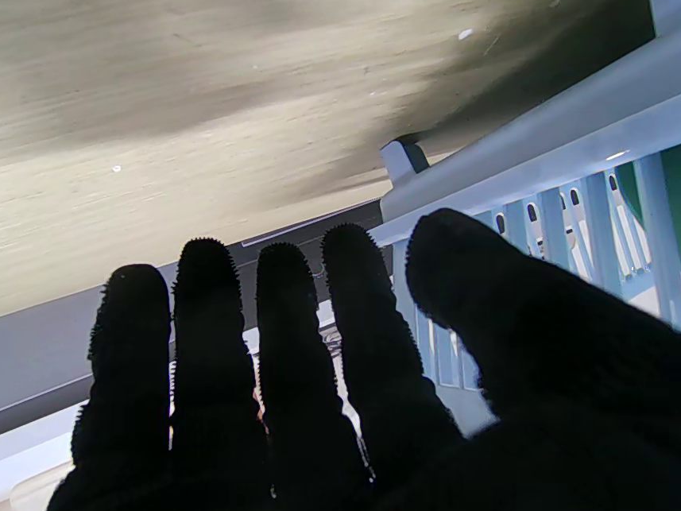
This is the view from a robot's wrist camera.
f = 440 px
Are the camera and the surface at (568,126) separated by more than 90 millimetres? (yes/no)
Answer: yes
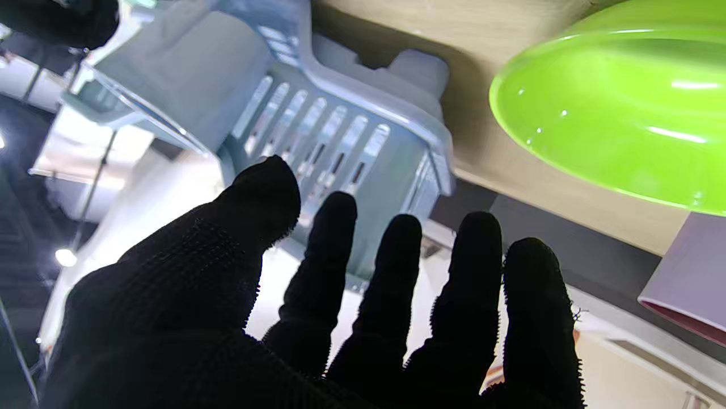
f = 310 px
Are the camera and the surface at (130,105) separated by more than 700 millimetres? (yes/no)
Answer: no
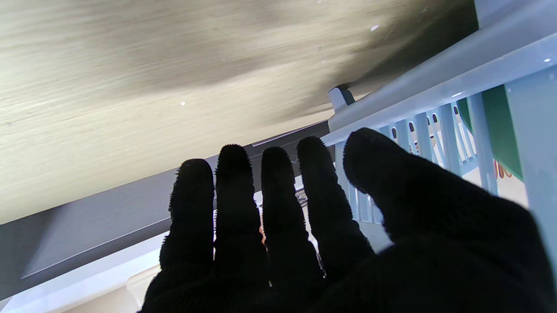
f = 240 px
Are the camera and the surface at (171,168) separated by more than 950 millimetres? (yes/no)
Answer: no
